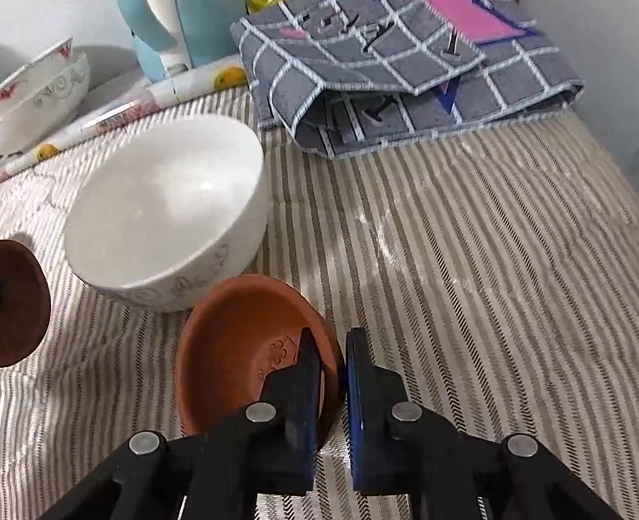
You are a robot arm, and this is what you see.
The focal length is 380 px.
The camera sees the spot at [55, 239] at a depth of 27.3 cm.
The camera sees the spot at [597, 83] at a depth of 31.9 cm.
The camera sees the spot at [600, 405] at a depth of 13.4 cm.
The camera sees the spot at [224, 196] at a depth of 21.7 cm.
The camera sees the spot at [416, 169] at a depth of 23.9 cm.
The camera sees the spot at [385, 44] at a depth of 27.2 cm.
